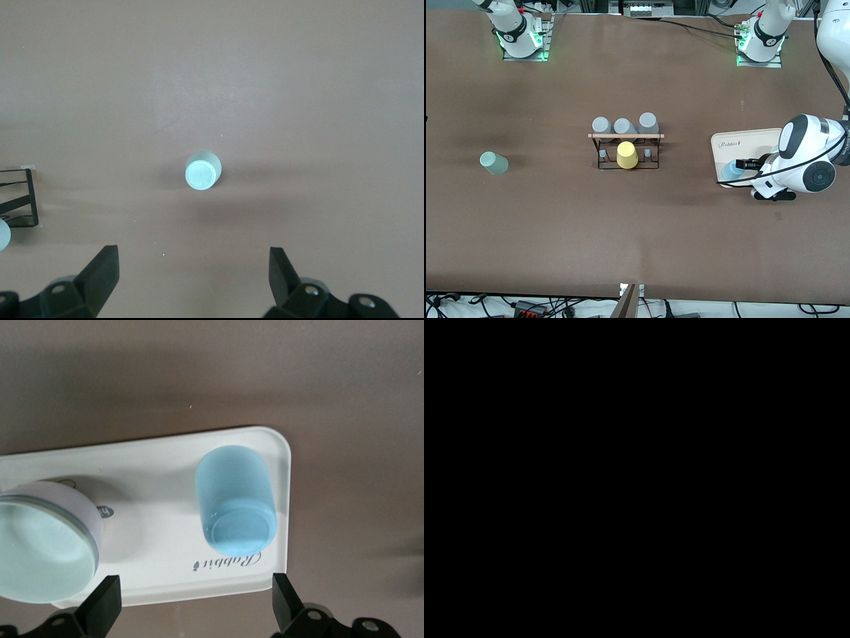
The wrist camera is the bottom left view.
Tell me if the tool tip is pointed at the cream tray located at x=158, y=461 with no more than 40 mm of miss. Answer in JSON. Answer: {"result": false}
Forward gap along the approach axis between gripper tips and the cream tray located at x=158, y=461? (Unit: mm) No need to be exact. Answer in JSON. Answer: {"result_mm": 97}
